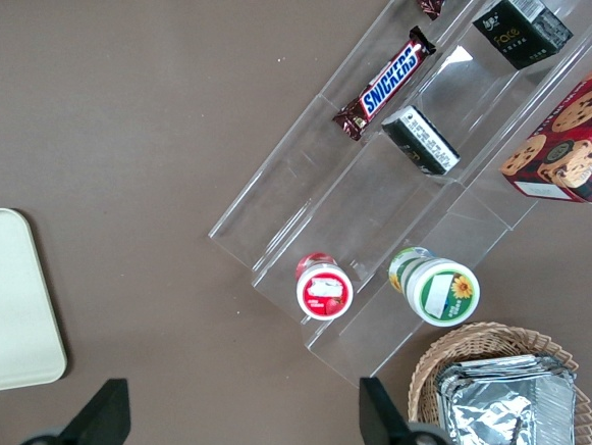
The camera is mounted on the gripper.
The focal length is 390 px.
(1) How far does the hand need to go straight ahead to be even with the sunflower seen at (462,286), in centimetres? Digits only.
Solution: 16.6
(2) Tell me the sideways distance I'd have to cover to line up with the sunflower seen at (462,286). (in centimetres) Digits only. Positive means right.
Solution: 16.5
